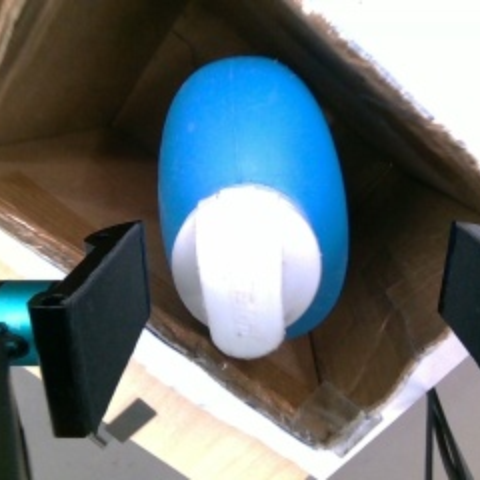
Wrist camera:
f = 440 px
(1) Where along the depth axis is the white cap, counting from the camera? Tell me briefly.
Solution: The scene depth at the white cap is 3 inches.
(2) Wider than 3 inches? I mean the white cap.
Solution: Nope
